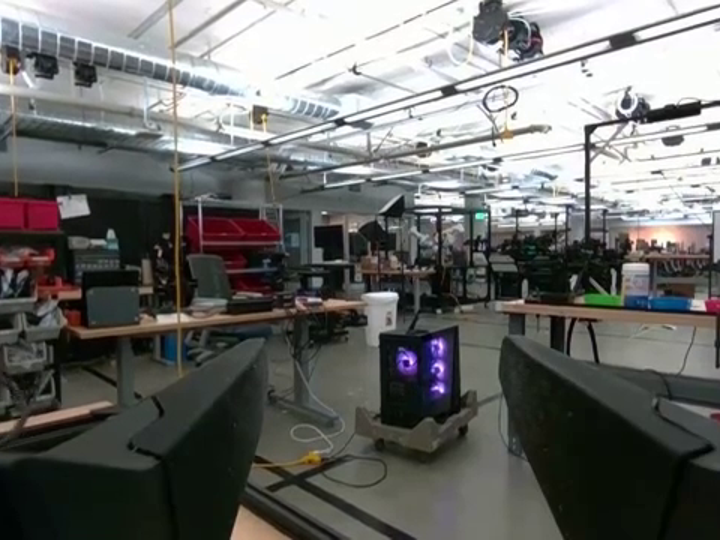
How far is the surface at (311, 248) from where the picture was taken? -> ~4.41 m
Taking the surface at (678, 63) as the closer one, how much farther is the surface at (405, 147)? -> ~1.04 m
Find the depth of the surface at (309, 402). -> ~2.82 m
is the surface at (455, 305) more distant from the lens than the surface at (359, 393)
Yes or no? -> yes
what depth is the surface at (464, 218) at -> ~4.59 m
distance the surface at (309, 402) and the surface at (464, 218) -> ~2.51 m
